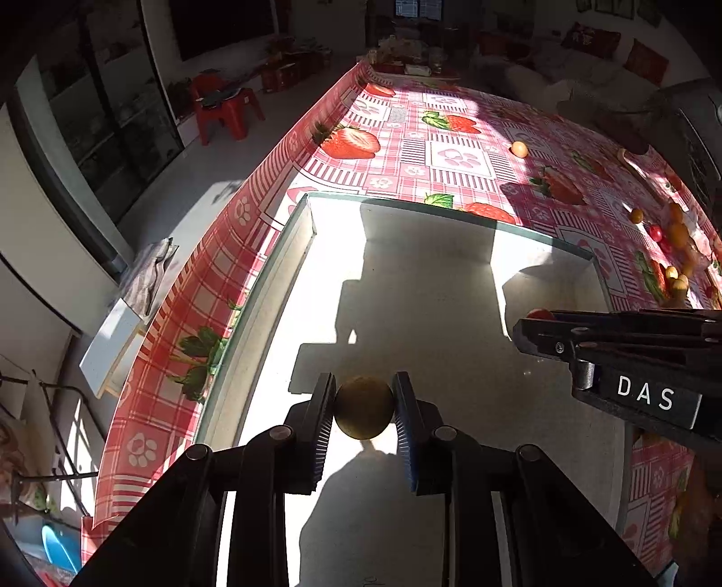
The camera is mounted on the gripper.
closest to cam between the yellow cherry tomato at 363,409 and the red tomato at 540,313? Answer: The yellow cherry tomato
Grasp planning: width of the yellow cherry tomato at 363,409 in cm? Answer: 2.5 cm
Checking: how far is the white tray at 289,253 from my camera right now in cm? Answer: 15.8 cm
